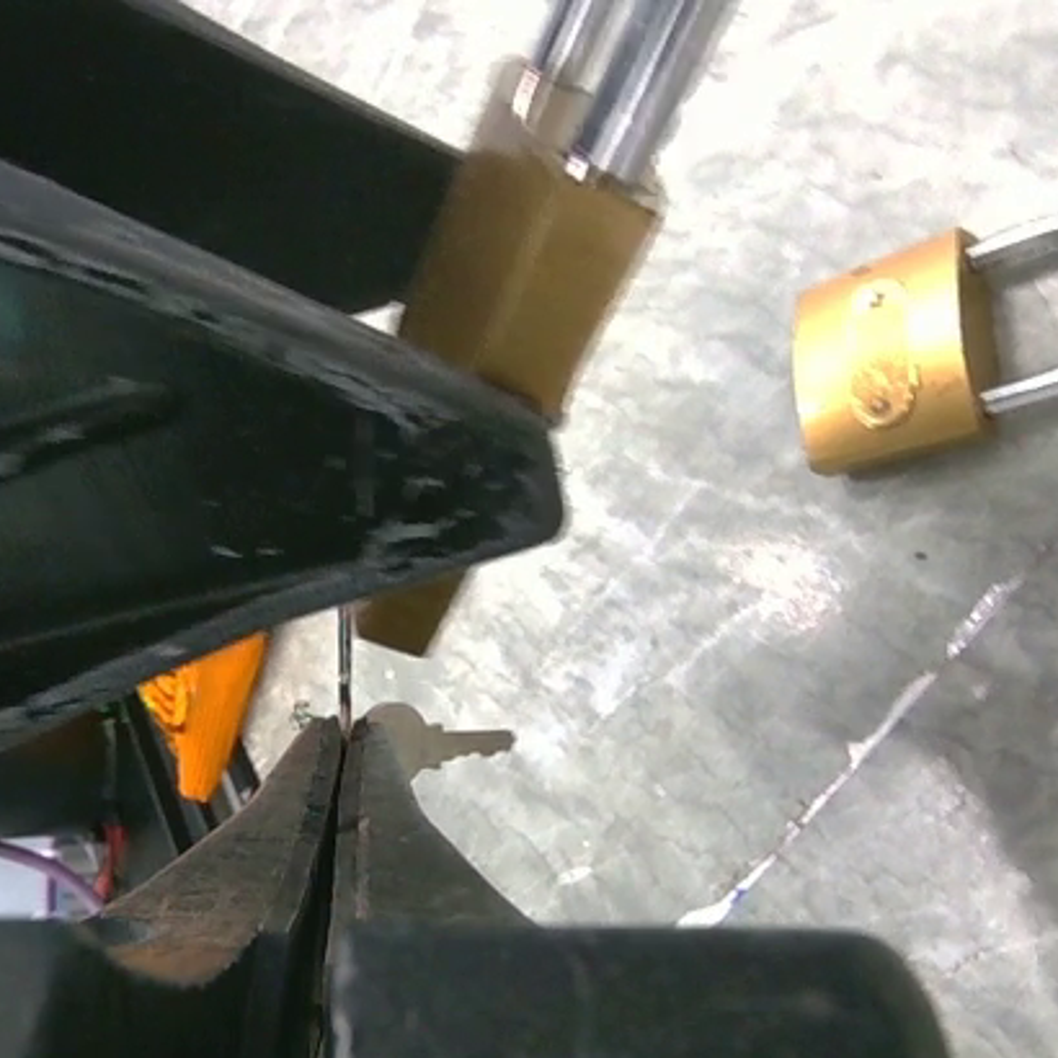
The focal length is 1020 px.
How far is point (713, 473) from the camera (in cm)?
22.2
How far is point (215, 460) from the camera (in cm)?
8.7
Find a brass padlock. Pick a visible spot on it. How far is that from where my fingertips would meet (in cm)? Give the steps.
Where the fingertips would meet: at (349, 740), depth ≈ 14.9 cm
Brass padlock: at (896, 336), depth ≈ 17.8 cm
Ahead = object depth − fingertip depth = 17.8 − 14.9 = 2.9 cm
Right of the fingertips ≈ 9.5 cm
Down from the fingertips ≈ -6.7 cm
Total distance = √(ahead² + right² + down²) = √(2.9² + 9.5² + (-6.7)²) = 12.0 cm
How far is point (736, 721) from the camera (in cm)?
21.2
